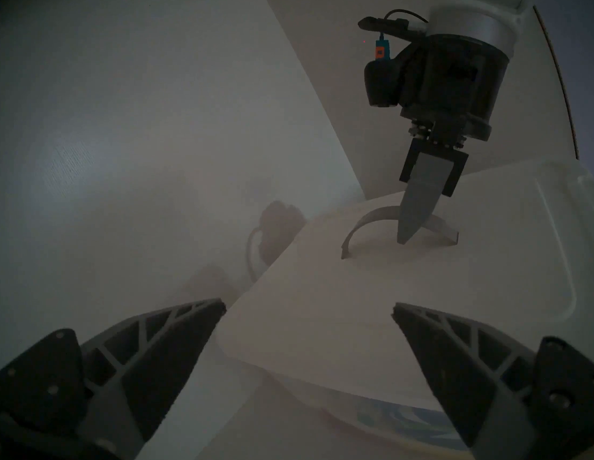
Q1. Range to the spot at pixel (x=141, y=325), in centimeters?
A1. 8.2

Q2. Range to the spot at pixel (x=238, y=173), in centimeters?
A2. 52.5

Q3. Range to the spot at pixel (x=423, y=198), in centimeters?
A3. 18.6

Q4. Range to the spot at pixel (x=105, y=213), in centimeters?
A4. 37.4

Q5. Range to the spot at pixel (x=93, y=290), in centimeters?
A5. 35.4

Q6. Range to the spot at pixel (x=183, y=345), in centimeters?
A6. 8.5

